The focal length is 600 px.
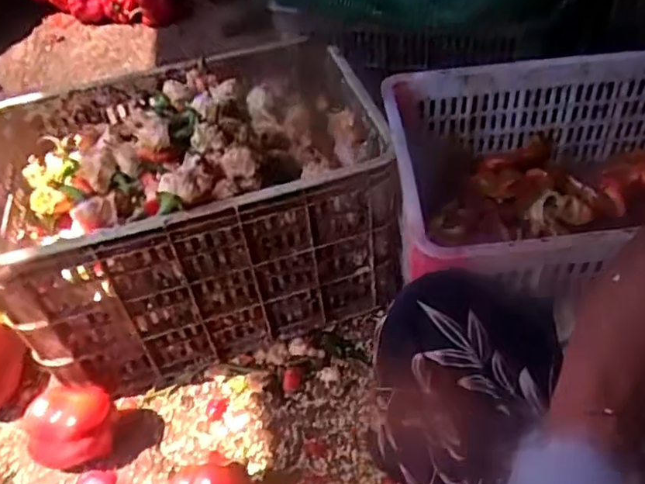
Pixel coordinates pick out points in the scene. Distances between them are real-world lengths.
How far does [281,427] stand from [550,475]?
58.3cm

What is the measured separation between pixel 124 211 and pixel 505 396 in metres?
0.584

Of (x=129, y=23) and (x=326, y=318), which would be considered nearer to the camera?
(x=326, y=318)

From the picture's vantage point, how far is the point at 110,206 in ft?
2.535

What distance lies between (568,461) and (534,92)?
28.00 inches

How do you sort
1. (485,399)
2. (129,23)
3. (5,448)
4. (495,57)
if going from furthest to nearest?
(129,23) → (495,57) → (5,448) → (485,399)

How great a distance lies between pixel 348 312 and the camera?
3.020 ft

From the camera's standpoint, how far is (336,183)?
2.382 ft

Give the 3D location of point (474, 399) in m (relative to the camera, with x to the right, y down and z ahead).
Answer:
(0.107, 0.110, 0.413)

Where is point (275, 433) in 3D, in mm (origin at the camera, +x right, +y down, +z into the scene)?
(-61, 256, 817)

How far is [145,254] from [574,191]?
58.3cm

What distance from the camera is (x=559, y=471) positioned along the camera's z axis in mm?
279

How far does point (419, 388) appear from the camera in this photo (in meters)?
0.433

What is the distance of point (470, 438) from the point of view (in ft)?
1.370

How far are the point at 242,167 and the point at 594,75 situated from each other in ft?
1.793

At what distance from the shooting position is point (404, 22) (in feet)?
3.338

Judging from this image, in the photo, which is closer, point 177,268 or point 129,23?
point 177,268

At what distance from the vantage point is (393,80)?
0.851 m

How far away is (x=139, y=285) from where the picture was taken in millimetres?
758

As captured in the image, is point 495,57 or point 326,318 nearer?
point 326,318

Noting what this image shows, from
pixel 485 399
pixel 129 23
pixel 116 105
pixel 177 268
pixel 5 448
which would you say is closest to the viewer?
pixel 485 399

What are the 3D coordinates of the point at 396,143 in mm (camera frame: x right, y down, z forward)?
(94, -125, 742)

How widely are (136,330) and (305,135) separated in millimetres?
346
